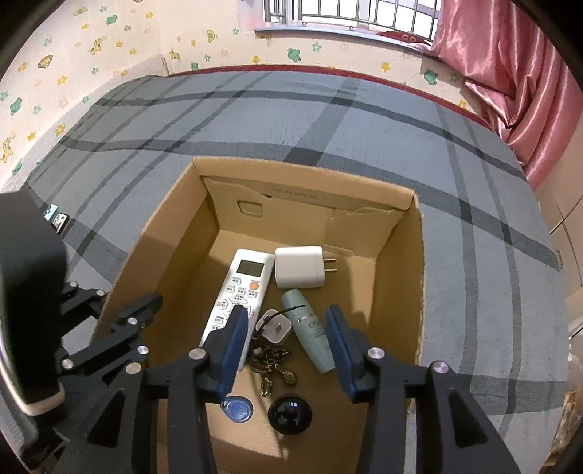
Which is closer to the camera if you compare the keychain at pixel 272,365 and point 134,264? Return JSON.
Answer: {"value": "point 134,264"}
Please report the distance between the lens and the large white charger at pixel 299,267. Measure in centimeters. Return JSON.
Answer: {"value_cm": 22.7}
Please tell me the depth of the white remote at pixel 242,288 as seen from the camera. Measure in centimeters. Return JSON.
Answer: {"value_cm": 22.6}
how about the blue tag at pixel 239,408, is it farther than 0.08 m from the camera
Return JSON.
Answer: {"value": true}
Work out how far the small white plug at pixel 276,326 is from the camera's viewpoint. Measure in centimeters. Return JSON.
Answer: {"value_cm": 19.2}
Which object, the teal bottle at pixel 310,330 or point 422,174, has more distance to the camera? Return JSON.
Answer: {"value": "point 422,174"}
